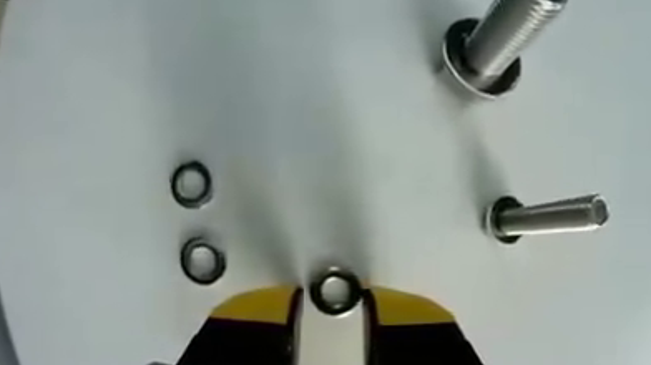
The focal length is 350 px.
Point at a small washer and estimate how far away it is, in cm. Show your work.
Position in the image: (191, 180)
Endpoints: (191, 161), (191, 208)
Size in the image = 208 - 161 = 47 px
Real size: about 1.8 cm
Distance from the camera = focal length * real size / size in the image = 350 * 1.8 / 47 = 13.4 cm
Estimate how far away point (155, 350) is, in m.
0.11
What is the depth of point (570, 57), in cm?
14.8
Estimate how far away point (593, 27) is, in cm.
15.4
